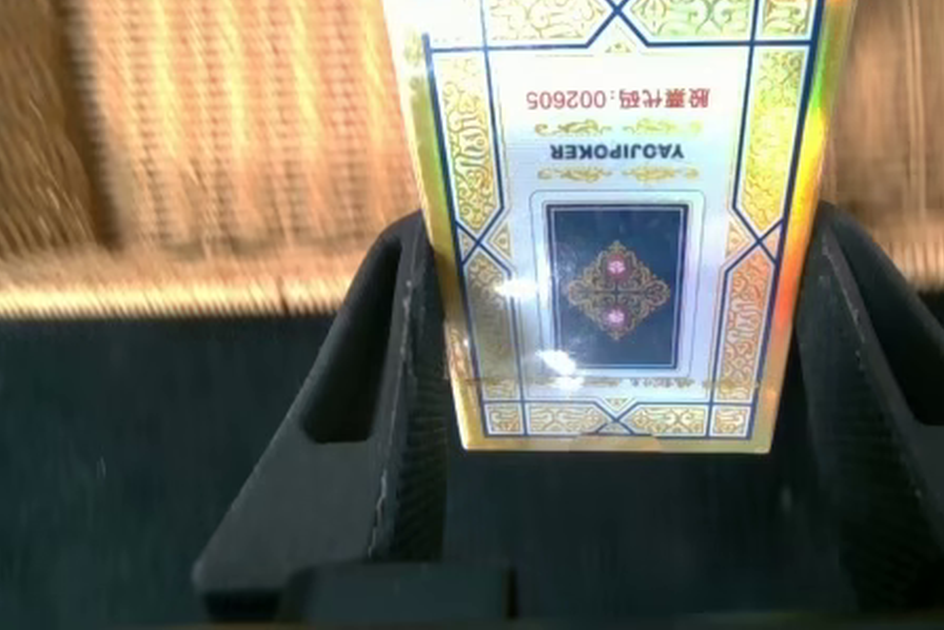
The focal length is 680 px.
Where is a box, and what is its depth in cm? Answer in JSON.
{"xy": [618, 57], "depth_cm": 8.9}
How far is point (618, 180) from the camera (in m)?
0.10
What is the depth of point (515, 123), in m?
0.10
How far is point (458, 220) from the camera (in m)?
0.10
